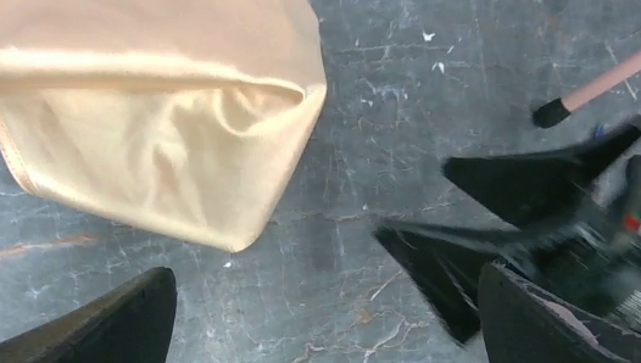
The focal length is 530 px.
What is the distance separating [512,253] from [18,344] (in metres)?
0.20

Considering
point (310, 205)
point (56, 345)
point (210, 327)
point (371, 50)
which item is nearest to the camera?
point (56, 345)

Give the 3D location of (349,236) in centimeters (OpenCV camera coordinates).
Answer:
(2.0, 3.9, 36.9)

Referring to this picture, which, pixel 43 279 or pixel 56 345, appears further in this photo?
pixel 43 279

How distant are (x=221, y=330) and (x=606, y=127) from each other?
0.40m

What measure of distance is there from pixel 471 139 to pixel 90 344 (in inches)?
14.53

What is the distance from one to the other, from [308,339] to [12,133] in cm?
21.4

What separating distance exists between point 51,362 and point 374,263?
0.31 meters

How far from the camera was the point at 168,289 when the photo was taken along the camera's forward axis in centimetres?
14.1

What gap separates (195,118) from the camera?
0.32 meters

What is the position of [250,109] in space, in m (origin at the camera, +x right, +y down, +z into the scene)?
(-0.042, -0.043, 0.322)

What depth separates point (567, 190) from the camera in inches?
12.28

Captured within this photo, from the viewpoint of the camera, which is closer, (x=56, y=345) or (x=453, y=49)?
(x=56, y=345)

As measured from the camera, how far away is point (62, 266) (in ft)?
0.95

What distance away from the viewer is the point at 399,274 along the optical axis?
38.6 cm

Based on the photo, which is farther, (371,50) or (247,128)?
(371,50)

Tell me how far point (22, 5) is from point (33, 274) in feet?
0.45

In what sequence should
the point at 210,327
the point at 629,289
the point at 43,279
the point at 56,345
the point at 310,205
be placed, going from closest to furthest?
the point at 56,345
the point at 629,289
the point at 43,279
the point at 210,327
the point at 310,205

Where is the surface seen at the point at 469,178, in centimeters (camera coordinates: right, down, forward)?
(9.9, -0.2, 34.8)

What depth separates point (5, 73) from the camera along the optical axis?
0.25 metres

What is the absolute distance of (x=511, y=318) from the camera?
0.12 m

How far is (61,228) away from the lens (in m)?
0.29

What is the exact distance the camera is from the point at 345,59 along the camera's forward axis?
1.231ft
